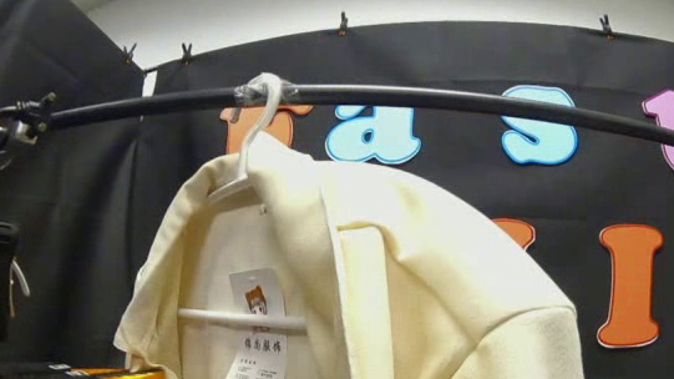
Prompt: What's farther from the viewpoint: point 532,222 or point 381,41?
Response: point 381,41

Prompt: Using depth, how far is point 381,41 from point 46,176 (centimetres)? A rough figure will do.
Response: ~109cm

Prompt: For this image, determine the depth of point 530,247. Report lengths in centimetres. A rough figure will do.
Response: ~81cm

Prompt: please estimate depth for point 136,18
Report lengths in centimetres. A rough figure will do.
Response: ~191cm

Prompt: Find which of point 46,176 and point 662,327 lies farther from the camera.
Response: point 46,176

